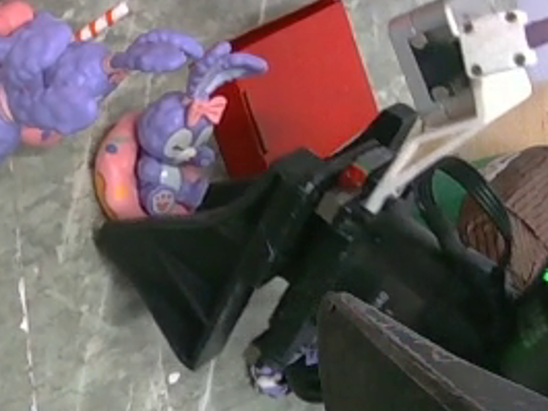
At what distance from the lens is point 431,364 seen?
11.0 centimetres

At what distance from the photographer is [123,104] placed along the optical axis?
0.39 meters

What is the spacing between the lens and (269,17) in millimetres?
499

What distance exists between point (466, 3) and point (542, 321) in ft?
0.36

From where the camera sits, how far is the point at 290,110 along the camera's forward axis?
459 millimetres

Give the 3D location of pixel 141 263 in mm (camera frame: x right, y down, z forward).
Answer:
(-57, 25, 346)

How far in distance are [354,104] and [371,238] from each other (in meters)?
0.23

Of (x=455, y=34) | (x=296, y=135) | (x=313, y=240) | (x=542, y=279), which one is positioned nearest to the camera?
(x=542, y=279)

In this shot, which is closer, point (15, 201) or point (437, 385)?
point (437, 385)

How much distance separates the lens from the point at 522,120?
587mm

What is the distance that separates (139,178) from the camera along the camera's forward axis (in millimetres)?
356

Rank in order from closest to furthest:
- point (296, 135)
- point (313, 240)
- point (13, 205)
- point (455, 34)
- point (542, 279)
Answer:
1. point (542, 279)
2. point (455, 34)
3. point (313, 240)
4. point (13, 205)
5. point (296, 135)

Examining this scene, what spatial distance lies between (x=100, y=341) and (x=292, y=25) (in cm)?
21.5

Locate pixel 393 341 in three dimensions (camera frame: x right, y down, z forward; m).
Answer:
(0.016, 0.019, 0.118)

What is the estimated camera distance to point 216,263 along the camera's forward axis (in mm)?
322

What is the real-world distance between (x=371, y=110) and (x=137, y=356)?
23.3 cm

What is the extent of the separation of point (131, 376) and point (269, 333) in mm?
86

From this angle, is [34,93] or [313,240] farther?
[313,240]

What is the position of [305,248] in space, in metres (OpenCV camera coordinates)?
(0.010, 0.016, 0.304)

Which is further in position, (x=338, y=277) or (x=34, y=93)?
(x=338, y=277)

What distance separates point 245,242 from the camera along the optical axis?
12.04 inches

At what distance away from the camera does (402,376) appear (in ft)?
0.35

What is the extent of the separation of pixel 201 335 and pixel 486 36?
152 millimetres
